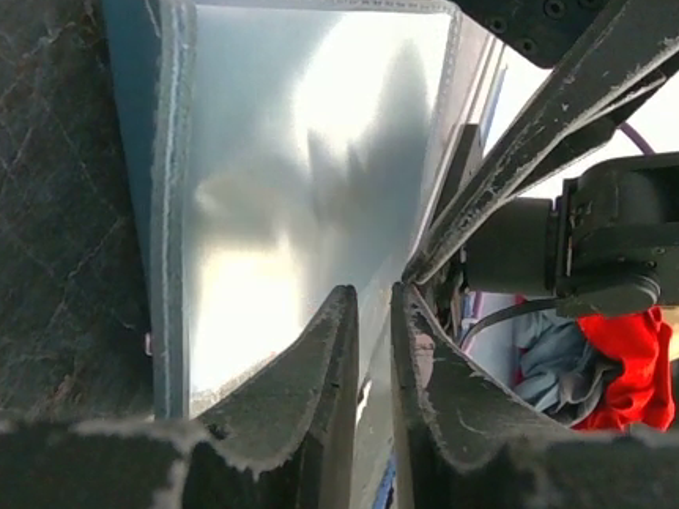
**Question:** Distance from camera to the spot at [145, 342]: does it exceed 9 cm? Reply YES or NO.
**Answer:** YES.

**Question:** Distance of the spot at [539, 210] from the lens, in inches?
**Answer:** 16.2 in.

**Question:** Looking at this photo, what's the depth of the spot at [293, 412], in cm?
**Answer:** 8.2 cm.

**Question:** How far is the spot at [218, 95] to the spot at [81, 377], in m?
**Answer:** 0.063 m.

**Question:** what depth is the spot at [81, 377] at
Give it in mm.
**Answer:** 141 mm.

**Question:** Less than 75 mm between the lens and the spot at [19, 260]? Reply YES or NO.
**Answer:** NO.

